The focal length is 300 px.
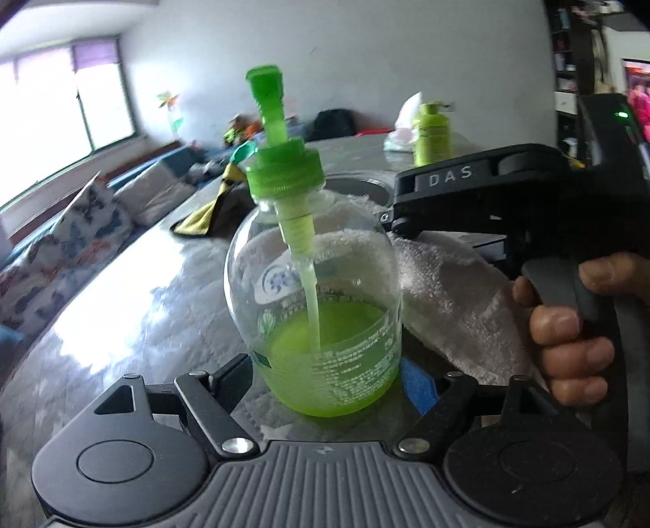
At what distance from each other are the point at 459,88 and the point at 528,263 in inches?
96.25

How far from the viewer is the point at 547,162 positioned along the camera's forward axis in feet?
0.318

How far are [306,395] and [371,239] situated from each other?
7.1 cm

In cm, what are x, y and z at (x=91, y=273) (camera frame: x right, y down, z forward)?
(-129.7, -5.8, 129.1)

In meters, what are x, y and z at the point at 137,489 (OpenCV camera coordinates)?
(-0.037, 0.040, 0.040)

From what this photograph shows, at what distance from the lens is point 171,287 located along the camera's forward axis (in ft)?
1.014

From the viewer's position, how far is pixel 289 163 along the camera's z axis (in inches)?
3.53

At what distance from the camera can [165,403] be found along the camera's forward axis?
86 mm

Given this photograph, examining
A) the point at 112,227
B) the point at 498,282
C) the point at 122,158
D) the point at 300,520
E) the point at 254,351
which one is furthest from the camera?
the point at 122,158

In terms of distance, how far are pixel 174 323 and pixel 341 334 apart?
205mm

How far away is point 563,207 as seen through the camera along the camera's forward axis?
0.110 m

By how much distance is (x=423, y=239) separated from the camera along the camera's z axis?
178 mm

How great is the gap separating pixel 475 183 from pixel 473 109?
247.9 centimetres

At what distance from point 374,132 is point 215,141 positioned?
4.962ft

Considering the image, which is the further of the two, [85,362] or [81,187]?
[81,187]

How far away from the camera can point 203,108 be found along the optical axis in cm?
232.5

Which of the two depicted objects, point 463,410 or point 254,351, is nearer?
point 463,410

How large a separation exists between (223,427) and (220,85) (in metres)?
2.948

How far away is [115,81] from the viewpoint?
2.032 meters

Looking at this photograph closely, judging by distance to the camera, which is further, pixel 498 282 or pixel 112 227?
pixel 112 227

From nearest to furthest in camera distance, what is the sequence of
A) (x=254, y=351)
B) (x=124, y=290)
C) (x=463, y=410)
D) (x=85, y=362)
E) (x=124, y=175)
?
1. (x=463, y=410)
2. (x=254, y=351)
3. (x=85, y=362)
4. (x=124, y=290)
5. (x=124, y=175)

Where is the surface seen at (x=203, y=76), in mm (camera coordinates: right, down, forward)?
(-1134, -1918, 2130)

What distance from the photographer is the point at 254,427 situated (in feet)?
0.513
